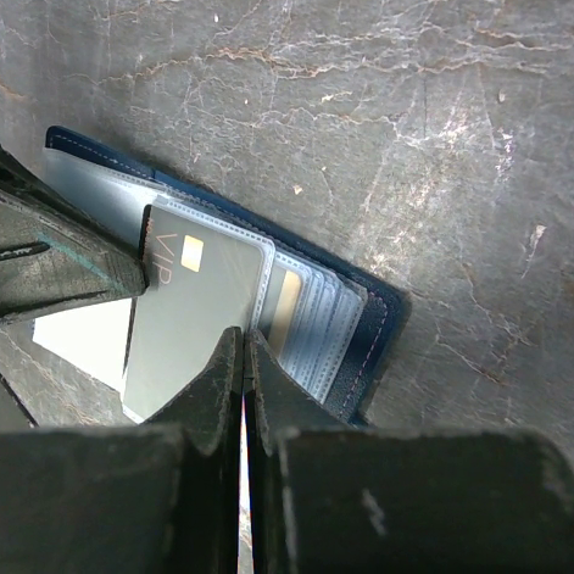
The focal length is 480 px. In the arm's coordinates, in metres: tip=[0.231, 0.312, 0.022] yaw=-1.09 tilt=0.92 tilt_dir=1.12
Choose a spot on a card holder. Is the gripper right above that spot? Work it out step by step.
Card holder: at (386, 308)
Where the gripper would land: (273, 327)
Error right in the image ≈ 0.042 m
Error up in the image ≈ 0.013 m
Image right, in the arm's axes = (cos(yaw), sin(yaw)) = (cos(-1.09), sin(-1.09)) = (0.462, -0.887)
Image up, in the arm's axes = (-sin(yaw), cos(yaw)) = (0.887, 0.462)
Move = error right * image right + error up * image up = 0.042 * (0.462, -0.887) + 0.013 * (0.887, 0.462) = (0.031, -0.031) m
New position = tip + move = (0.231, 0.312) + (0.031, -0.031) = (0.262, 0.281) m
Length of the move = sqrt(0.031^2 + (-0.031)^2) = 0.044 m
Lined up (within 0.02 m)? 0.044 >= 0.02, so no
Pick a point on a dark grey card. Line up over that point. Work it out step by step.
Dark grey card: at (205, 272)
Where the gripper would land: (273, 327)
Error right in the image ≈ -0.019 m
Error up in the image ≈ 0.019 m
Image right, in the arm's axes = (cos(yaw), sin(yaw)) = (cos(-1.09), sin(-1.09)) = (0.462, -0.887)
Image up, in the arm's axes = (-sin(yaw), cos(yaw)) = (0.887, 0.462)
Move = error right * image right + error up * image up = -0.019 * (0.462, -0.887) + 0.019 * (0.887, 0.462) = (0.008, 0.026) m
New position = tip + move = (0.231, 0.312) + (0.008, 0.026) = (0.239, 0.338) m
Length of the move = sqrt(0.008^2 + 0.026^2) = 0.027 m
Lined up to begin with (within 0.02 m)? 0.027 >= 0.02, so no
